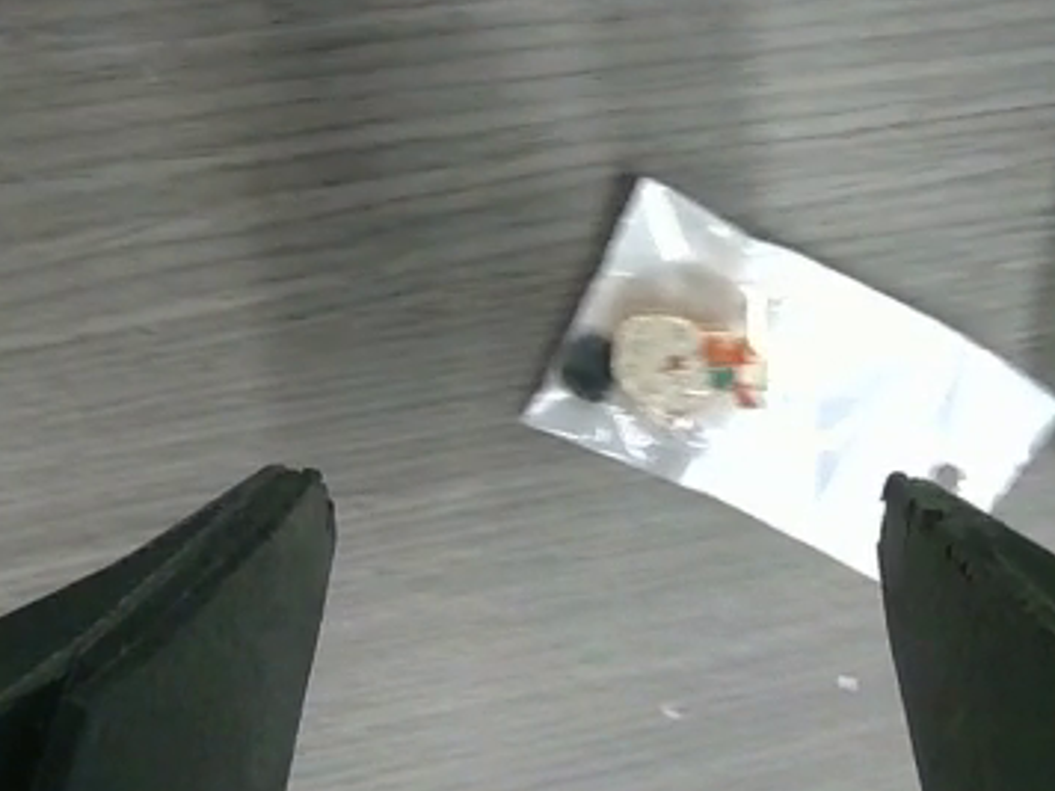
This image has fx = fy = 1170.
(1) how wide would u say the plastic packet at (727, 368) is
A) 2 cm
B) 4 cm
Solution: B) 4 cm
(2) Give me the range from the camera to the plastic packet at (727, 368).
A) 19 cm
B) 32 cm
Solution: A) 19 cm
